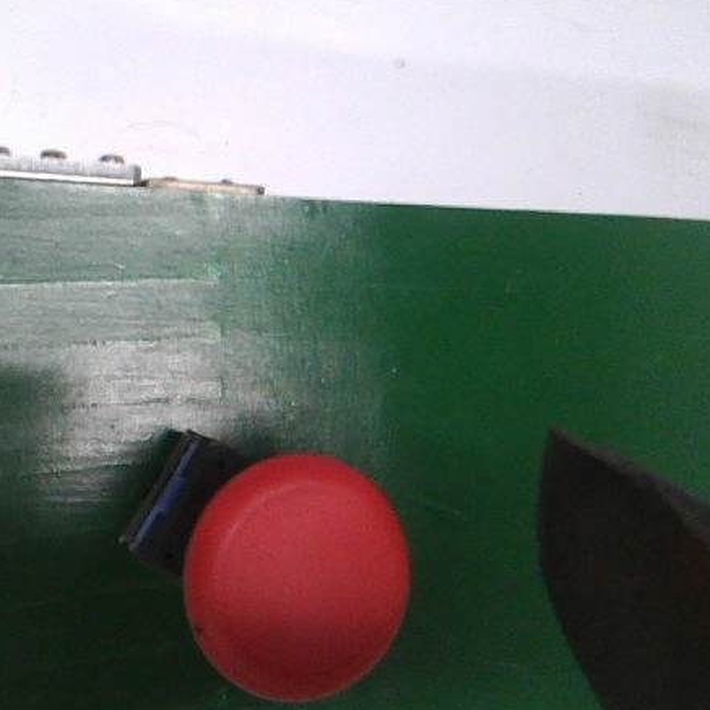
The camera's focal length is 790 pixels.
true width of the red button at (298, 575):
0.042 m
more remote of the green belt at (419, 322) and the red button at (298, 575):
The green belt
